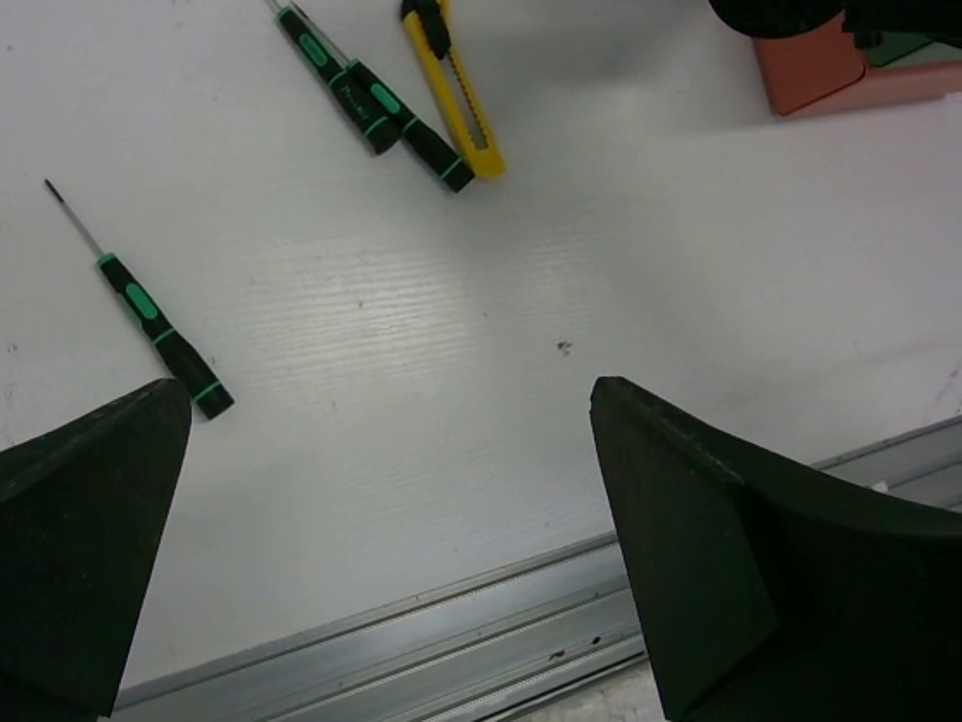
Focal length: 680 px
Which way is the black-and-green handle at (361,107) from the fingertips, left or right, and how far?
2.3 centimetres to the left.
The black-and-green screwdriver at (177,351) — how far ahead of the fingertips along the approach axis?
11.3 centimetres.
Which way, and how far, should the hand shift sideways to be centered on the black-and-green screwdriver at (177,351)?
10.9 centimetres to the left.
Report the distance the black-and-green handle at (361,107) lies ahead of the fingertips along the gripper's heading.
24.7 centimetres.
